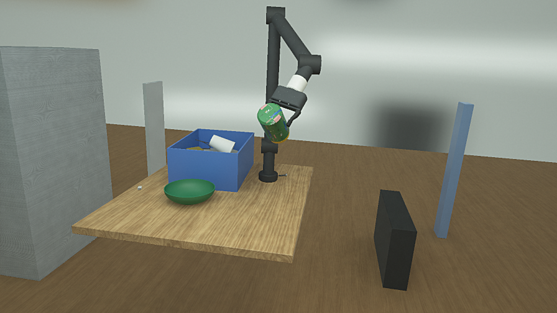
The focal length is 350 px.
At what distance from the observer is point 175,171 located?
1.493 metres

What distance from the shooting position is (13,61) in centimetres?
191.8

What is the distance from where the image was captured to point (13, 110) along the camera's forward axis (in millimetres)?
1950

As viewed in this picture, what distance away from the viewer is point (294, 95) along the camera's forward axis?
1.167 m

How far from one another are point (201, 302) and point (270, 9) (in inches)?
66.85

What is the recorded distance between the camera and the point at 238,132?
5.990ft

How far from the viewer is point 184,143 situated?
5.407ft

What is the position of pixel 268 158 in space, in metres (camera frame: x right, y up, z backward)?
(-0.046, -0.010, -1.600)

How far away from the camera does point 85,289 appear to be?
2.197m

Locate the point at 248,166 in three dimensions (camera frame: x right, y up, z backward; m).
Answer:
(-0.145, -0.050, -1.735)

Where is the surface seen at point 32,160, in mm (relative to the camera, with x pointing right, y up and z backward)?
(-1464, -24, -2103)

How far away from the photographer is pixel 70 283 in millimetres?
2240

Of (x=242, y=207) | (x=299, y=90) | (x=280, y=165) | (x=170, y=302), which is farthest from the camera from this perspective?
(x=170, y=302)

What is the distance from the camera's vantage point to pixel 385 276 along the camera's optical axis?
2323 mm

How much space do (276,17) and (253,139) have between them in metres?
0.638

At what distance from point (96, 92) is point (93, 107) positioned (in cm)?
11.3

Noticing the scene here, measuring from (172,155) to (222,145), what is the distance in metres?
0.257

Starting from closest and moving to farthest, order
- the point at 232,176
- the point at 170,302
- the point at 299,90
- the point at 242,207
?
the point at 299,90 → the point at 242,207 → the point at 232,176 → the point at 170,302

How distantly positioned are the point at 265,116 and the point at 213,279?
161.1 centimetres

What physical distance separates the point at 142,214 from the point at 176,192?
192mm

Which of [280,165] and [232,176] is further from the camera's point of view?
[280,165]

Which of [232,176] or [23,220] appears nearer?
[232,176]

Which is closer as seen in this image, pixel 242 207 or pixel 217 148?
pixel 242 207
